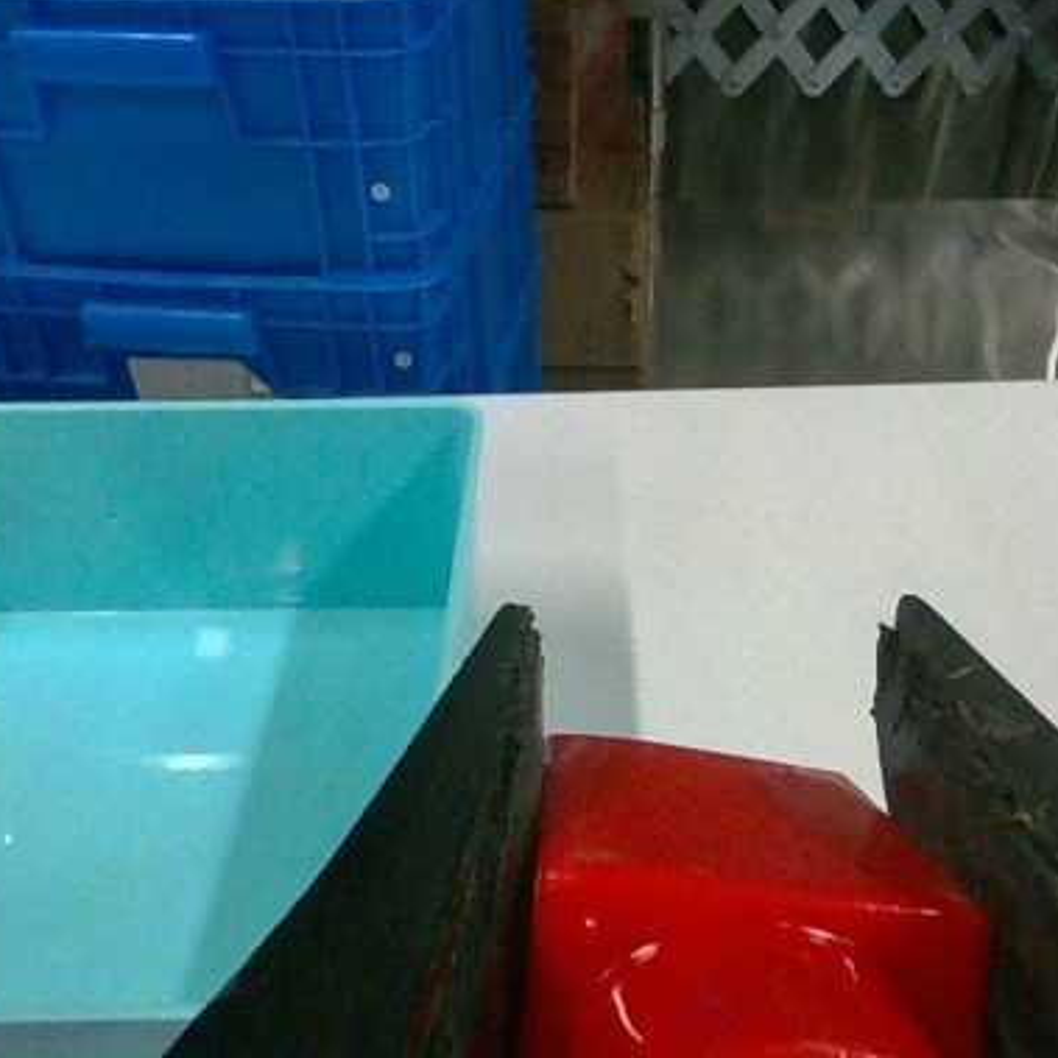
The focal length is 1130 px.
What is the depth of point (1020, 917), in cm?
7.2
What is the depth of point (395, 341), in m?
0.658
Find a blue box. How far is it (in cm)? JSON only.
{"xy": [168, 626], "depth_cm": 46.2}
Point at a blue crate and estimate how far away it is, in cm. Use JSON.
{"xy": [272, 135], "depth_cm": 59.8}
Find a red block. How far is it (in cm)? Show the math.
Pixel: (732, 905)
Endpoints: (537, 897), (967, 897)
Apparent span = 967 - 537 = 430 px
True span ~ 3.0 cm
Distance = focal length * true span / apparent span = 1130 * 3.0 / 430 = 7.9 cm
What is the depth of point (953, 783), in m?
0.080
